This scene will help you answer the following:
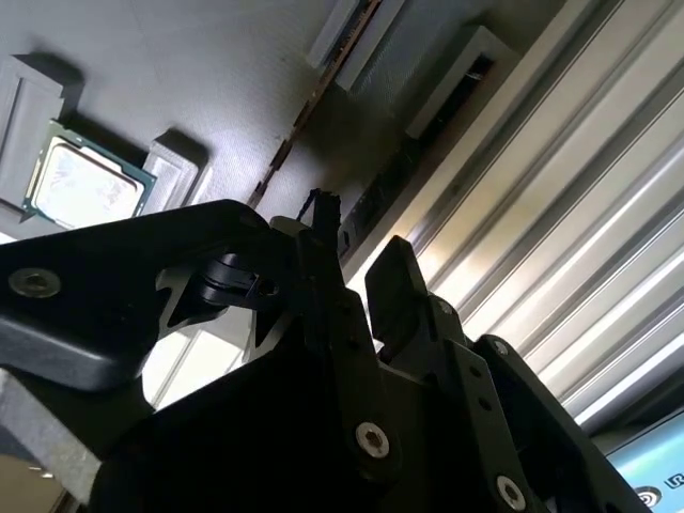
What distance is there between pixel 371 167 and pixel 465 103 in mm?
41

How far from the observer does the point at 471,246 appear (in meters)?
0.178

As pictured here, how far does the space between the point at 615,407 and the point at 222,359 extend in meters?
0.207

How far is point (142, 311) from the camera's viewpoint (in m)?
0.072

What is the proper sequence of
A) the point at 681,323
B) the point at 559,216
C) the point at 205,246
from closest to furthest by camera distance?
1. the point at 205,246
2. the point at 559,216
3. the point at 681,323

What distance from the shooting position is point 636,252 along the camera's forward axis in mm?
180

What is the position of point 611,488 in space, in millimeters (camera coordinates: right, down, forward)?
(50, 43, 77)

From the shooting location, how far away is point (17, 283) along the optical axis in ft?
0.212

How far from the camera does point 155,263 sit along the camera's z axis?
82mm

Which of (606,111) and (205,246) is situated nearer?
(205,246)

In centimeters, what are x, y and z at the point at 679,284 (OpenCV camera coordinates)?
(15.2, 1.3, 18.7)

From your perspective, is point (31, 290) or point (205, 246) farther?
point (205, 246)

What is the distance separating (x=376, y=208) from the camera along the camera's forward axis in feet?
0.497

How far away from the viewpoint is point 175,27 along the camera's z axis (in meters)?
0.134

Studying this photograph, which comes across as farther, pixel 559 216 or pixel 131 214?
pixel 559 216

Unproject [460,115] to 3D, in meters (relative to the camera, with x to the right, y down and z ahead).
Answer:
(0.037, -0.043, 0.130)

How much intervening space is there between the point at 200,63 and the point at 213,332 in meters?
0.112

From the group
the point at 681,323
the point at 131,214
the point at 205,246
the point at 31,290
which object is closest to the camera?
the point at 31,290

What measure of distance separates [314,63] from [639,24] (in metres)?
0.110

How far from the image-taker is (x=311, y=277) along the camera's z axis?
100mm

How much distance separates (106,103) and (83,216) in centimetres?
4.1

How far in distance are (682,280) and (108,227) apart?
224 millimetres

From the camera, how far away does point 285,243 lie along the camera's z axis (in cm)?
11.2
